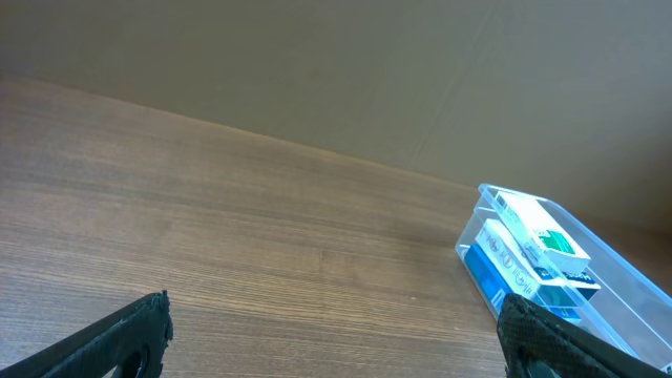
Question: How much distance separates the camera from the container at (626,313)?
Answer: 0.35 m

Question: Do I correct left or right to get aligned with the container at (626,313)?
Answer: right

Question: How much up-down offset separates the container at (626,313) from the TCP's approach line in the tool frame?
Answer: down: 0.20 m

